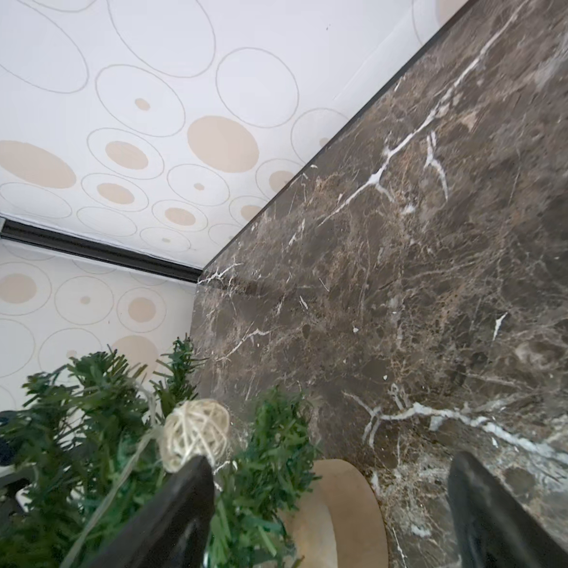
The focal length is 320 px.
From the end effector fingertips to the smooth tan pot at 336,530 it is 6 inches.
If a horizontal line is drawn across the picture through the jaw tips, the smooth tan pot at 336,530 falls below it.
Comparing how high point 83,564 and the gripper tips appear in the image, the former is lower.
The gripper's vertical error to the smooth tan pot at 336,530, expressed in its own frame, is 6 inches down.
